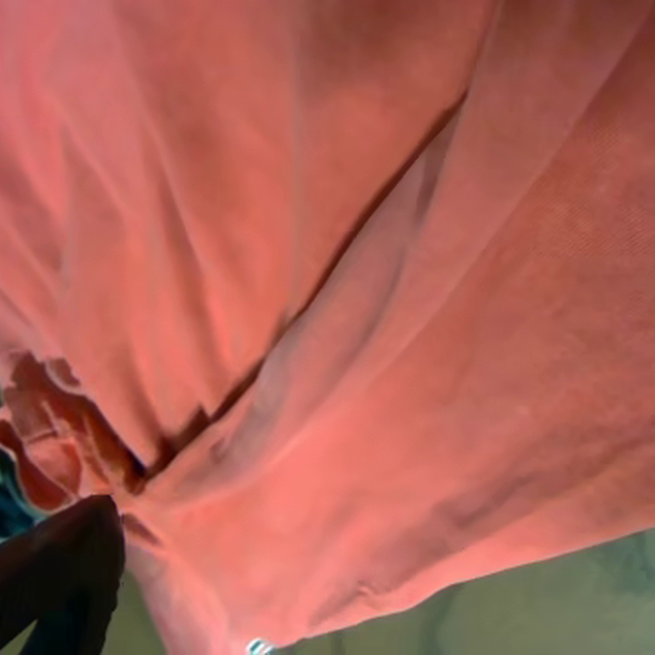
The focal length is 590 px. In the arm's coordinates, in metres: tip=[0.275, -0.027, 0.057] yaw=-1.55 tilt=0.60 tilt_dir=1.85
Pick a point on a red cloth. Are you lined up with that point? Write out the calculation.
Red cloth: pixel (523, 273)
Spot straight below the gripper: (568, 338)
Gap right in the image ≈ -0.014 m
Gap up in the image ≈ 0.013 m
Image right, in the arm's axes = (cos(yaw), sin(yaw)) = (cos(-1.55), sin(-1.55)) = (0.021, -1.000)
Image up, in the arm's axes = (-sin(yaw), cos(yaw)) = (1.000, 0.021)
Move = gap right · image right + gap up · image up = -0.014 · (0.021, -1.000) + 0.013 · (1.000, 0.021) = (0.013, 0.014) m
Goal = tip + move = (0.275, -0.027) + (0.013, 0.014) = (0.288, -0.013) m
Distance to move = √(0.013² + 0.014²) = 0.019 m
Lined up (within 0.02 m)? 0.019 < 0.02, so yes
